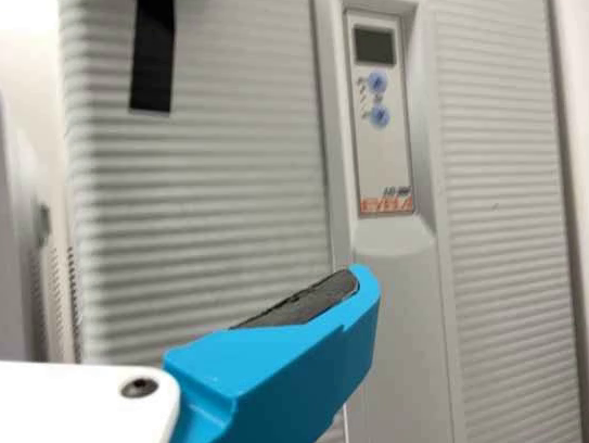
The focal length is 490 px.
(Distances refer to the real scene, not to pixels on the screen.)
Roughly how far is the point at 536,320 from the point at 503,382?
3.8cm

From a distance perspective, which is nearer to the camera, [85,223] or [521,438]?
[85,223]

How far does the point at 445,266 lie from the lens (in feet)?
0.800

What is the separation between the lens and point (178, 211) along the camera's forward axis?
0.203 m

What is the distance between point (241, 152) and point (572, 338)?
21.0cm

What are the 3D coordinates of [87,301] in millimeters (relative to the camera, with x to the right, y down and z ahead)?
(-82, 32, 194)

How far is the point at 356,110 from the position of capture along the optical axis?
23.4 centimetres

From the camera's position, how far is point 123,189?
0.646 ft

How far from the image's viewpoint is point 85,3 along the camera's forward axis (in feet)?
0.640

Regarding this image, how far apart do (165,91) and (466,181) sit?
15.4 centimetres

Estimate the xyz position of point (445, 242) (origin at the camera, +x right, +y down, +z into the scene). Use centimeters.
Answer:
(7.5, 1.1, 24.5)

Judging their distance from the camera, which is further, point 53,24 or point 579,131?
point 579,131

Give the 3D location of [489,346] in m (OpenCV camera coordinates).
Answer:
(0.100, 0.064, 0.253)

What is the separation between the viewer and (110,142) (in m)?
0.196

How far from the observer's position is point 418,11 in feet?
0.802

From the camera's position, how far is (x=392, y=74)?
0.241m

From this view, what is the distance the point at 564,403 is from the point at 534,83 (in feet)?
0.577

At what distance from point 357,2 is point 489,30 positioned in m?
0.078

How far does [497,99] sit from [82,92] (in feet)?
0.668

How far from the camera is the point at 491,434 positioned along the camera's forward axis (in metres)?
0.250

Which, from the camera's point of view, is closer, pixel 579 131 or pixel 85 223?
pixel 85 223
